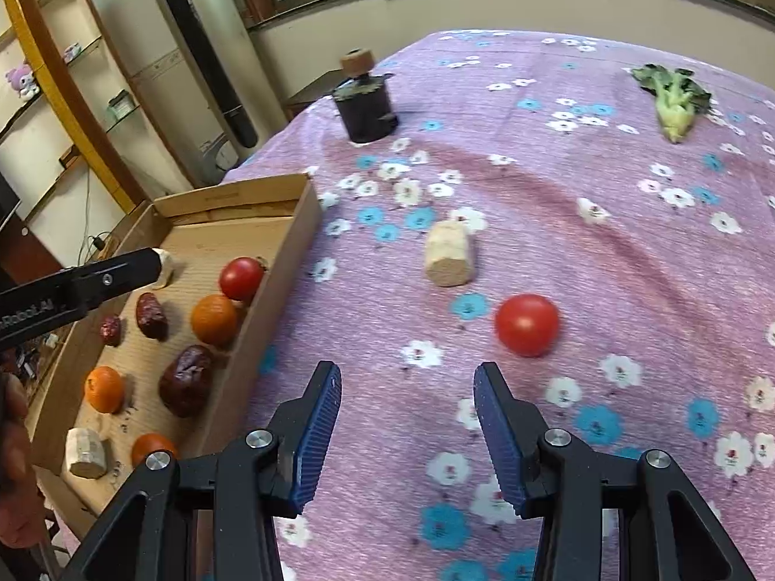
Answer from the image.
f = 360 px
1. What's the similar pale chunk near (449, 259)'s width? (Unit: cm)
about 3 centimeters
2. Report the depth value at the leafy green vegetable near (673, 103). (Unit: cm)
about 24 centimeters
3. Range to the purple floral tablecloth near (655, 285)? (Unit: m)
about 0.16 meters
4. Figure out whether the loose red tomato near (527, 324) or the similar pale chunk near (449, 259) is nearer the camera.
the loose red tomato
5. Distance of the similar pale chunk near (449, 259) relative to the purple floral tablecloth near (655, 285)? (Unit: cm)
about 12 centimeters
